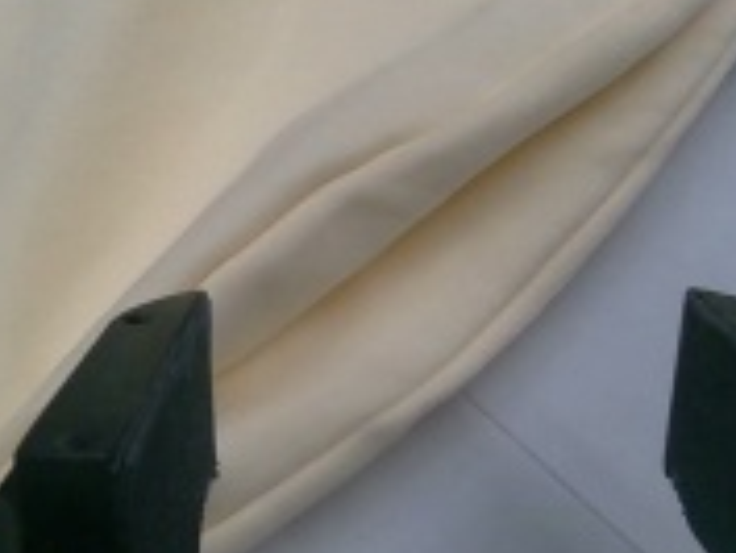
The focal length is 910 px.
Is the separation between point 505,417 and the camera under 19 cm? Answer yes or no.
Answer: yes
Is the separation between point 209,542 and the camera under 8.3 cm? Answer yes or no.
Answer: no
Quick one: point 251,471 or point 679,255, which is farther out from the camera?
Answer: point 679,255
